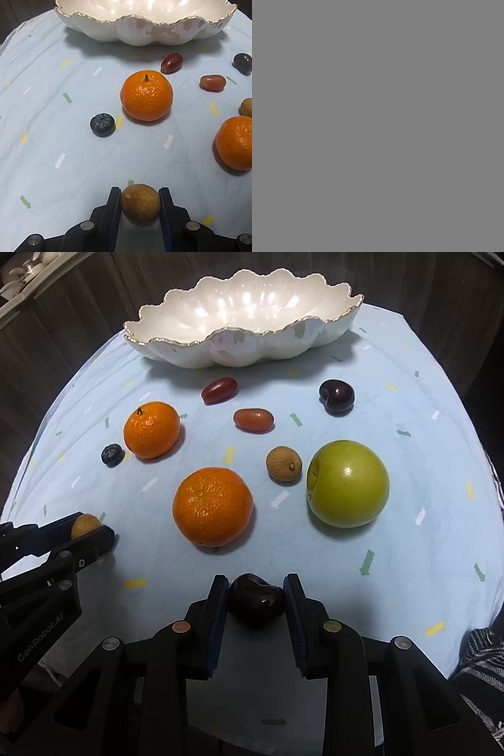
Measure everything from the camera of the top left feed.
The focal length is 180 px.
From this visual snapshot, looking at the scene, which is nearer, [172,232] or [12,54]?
[172,232]

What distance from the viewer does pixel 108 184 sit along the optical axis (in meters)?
0.135

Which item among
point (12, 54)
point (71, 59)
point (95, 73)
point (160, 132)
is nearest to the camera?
point (160, 132)

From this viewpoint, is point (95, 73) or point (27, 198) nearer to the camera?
point (27, 198)

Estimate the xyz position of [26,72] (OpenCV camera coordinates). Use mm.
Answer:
(-145, -81, 224)

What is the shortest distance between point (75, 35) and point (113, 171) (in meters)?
0.236

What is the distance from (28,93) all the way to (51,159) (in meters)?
0.103

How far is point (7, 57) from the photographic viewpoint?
0.853 ft

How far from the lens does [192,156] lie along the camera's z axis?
0.465 ft

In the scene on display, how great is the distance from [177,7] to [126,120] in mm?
288

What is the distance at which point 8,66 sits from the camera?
24.1 cm

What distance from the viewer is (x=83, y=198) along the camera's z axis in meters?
0.130

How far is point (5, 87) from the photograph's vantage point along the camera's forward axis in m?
0.213

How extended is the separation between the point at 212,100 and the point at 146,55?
0.103m

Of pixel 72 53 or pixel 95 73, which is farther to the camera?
pixel 72 53

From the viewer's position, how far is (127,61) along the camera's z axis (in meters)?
0.213

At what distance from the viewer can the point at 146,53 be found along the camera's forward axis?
22.1 cm

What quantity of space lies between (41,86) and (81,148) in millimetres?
109

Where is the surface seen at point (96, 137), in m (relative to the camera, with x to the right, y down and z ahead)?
(-0.026, 0.010, 0.159)

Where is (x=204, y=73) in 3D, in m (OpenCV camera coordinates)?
(0.094, -0.066, 0.196)

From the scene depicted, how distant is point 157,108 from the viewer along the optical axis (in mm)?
147

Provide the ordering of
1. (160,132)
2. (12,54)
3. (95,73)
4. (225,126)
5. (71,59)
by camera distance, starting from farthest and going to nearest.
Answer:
(12,54)
(71,59)
(95,73)
(160,132)
(225,126)

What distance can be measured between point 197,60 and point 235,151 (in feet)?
0.465
